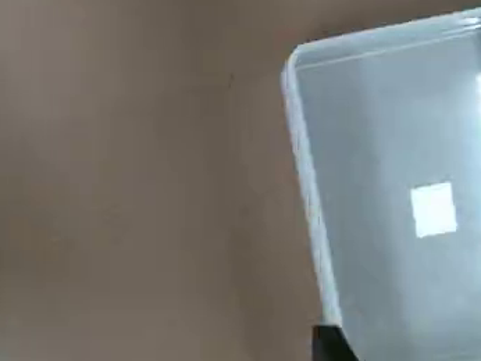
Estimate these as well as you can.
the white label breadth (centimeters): 3.6
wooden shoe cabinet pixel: Can't see any wooden shoe cabinet
